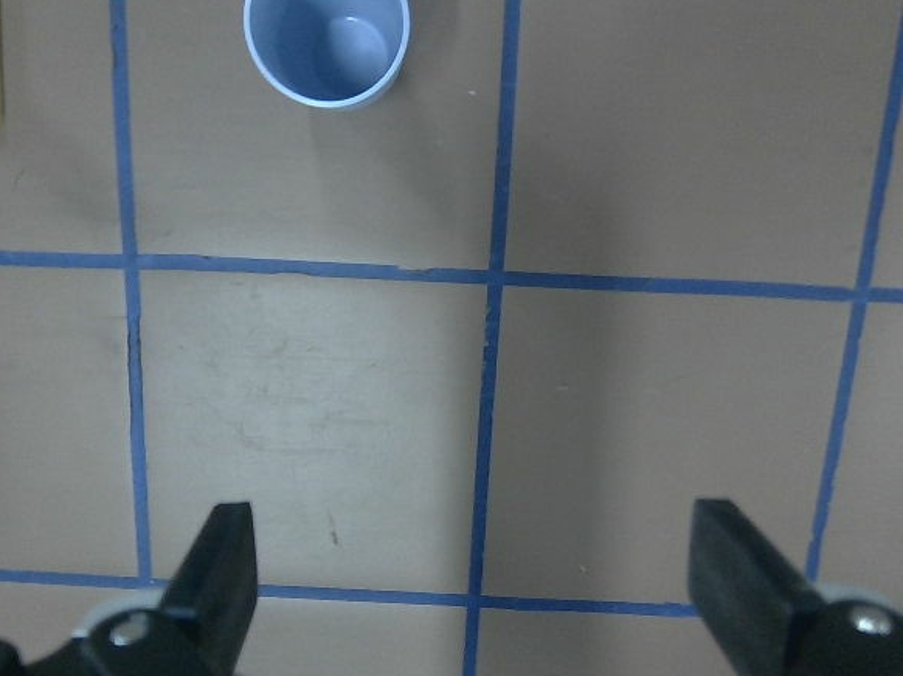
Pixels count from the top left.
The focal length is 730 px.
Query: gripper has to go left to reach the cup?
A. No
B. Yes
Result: B
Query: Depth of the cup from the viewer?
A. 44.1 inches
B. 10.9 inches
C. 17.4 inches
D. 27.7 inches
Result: C
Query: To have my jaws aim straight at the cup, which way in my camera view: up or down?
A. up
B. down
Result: A
